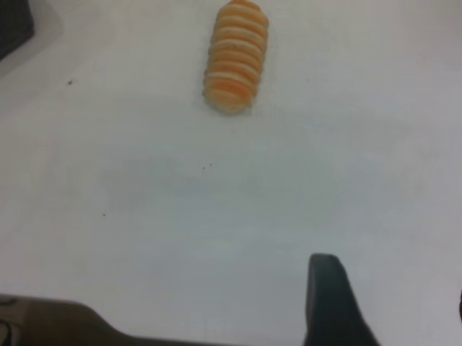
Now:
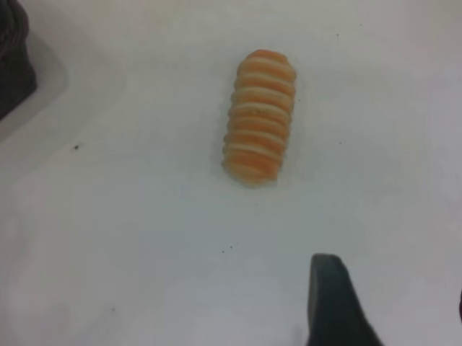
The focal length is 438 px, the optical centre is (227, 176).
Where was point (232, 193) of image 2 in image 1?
[211, 121]
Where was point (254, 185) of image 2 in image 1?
[231, 114]
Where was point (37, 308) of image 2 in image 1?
[33, 215]
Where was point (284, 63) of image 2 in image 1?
[258, 10]
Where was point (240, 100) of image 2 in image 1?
[218, 38]
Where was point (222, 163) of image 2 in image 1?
[202, 93]
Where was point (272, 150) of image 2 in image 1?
[247, 78]
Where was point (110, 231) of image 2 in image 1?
[101, 151]
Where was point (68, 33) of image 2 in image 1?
out of view
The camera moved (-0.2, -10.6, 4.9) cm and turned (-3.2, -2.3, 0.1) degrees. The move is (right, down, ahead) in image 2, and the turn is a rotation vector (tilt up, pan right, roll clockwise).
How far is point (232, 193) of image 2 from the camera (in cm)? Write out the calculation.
In image 1: (211, 121)
Lens distortion: small
With the camera's turn undone = (211, 121) rotated by (3.2, 2.3, -0.1) degrees = (228, 96)
Shift in y = 96 - 193 = -97 px
Pixels from centre = 96 - 176 = -80 px
Depth = (focal length * move down - pixels from centre * move ahead) / shift = (438 * (-10.6) - (-80) * 4.9) / (-97) = (-4642.8 - (-392)) / (-97) = -4250.8 / (-97) = 43.8 cm
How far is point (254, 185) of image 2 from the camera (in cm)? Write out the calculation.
In image 1: (231, 114)
Lens distortion: small
With the camera's turn undone = (231, 114) rotated by (3.2, 2.3, -0.1) degrees = (249, 89)
Shift in y = 89 - 185 = -96 px
Pixels from centre = 89 - 176 = -87 px
Depth = (focal length * move down - pixels from centre * move ahead) / shift = (438 * (-10.6) - (-87) * 4.9) / (-96) = (-4642.8 - (-426.3)) / (-96) = -4216.5 / (-96) = 43.9 cm
